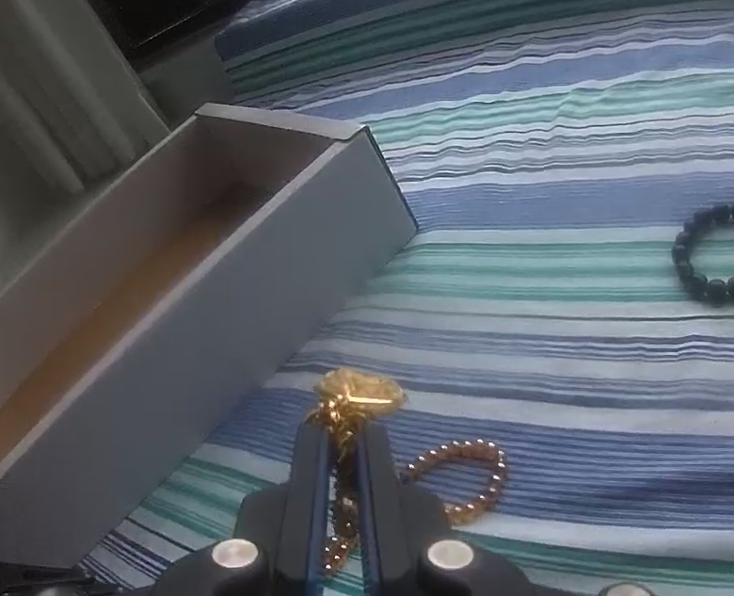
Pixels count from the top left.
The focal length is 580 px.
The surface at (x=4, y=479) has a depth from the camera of 0.29 m.
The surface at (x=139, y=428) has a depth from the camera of 0.34 m.
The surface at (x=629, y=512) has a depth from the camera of 0.22 m.
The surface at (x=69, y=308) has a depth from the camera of 0.57 m.
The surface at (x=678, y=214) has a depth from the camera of 0.32 m.
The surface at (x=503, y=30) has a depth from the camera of 0.59 m.
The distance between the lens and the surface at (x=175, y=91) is 0.91 m.
